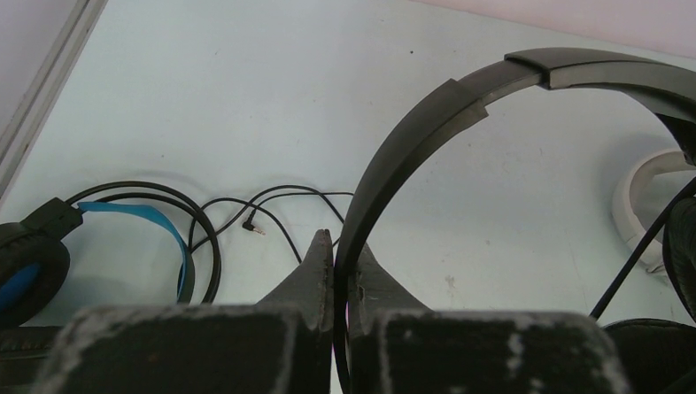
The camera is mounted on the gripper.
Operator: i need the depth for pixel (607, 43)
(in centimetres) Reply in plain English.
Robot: Around 62.6 centimetres.
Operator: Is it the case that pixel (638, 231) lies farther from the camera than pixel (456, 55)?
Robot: no
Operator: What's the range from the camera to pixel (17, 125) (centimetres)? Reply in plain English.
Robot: Estimated at 47.2 centimetres.
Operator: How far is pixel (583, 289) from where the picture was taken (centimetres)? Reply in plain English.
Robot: It's roughly 45.7 centimetres from the lens.
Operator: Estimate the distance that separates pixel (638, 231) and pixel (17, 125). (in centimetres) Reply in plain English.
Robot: 77.3 centimetres or so.
